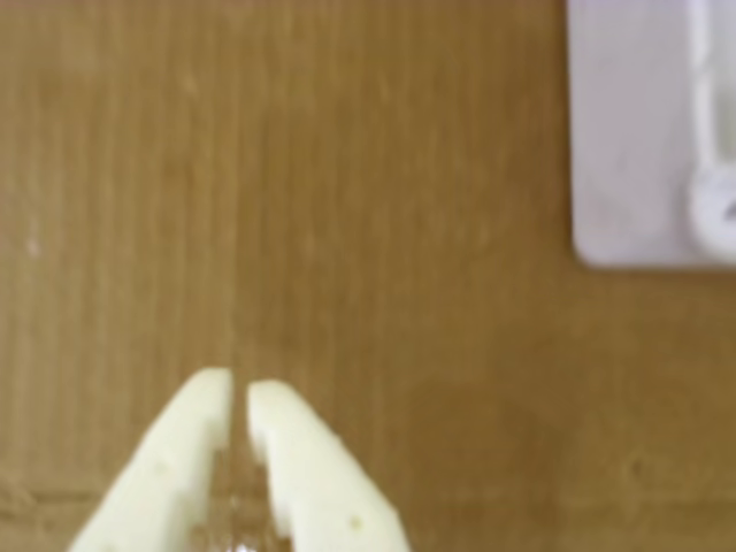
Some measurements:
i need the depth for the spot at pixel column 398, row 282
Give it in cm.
17.4
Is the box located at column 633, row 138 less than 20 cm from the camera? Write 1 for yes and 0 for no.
1
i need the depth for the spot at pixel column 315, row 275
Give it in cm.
17.4
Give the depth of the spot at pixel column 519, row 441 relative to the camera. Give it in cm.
16.7
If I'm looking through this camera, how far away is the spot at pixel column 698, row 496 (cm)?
16.6
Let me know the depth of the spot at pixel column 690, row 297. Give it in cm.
17.6
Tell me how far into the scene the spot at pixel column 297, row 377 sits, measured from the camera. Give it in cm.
17.0
